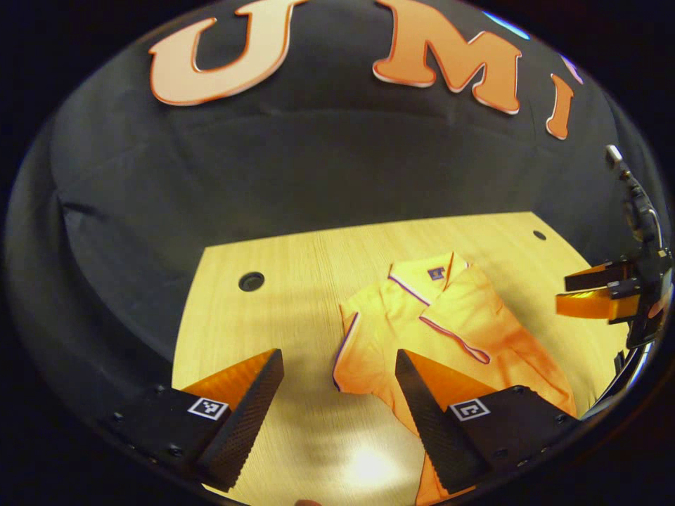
the depth at the surface at (337,95)? Answer in a sentence.
I'd estimate 27.1 cm.
the depth at the surface at (200,270)? Answer in a sentence.
I'd estimate 41.7 cm.
the depth at the surface at (380,370)? Answer in a sentence.
I'd estimate 25.4 cm.
the depth at the surface at (302,98)? Answer in a sentence.
I'd estimate 26.7 cm.
the depth at the surface at (401,109)? Answer in a sentence.
I'd estimate 29.9 cm.
